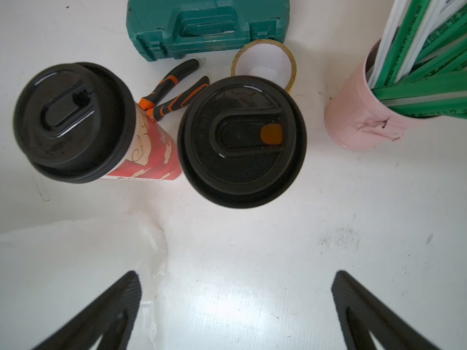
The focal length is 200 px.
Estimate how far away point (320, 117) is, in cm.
30.5
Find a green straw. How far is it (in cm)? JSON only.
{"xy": [392, 66], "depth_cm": 20.6}
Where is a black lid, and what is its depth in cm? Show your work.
Pixel: (242, 130)
Edges: (179, 138), (306, 145)
Size in the image = √((306 − 179)² + (145 − 138)²) = 127 px
Actual size ≈ 8.4 cm
Distance from the camera = focal length × actual size ÷ size in the image = 200 × 8.4 ÷ 127 = 13.2 cm
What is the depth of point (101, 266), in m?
0.302
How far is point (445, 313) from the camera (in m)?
0.256
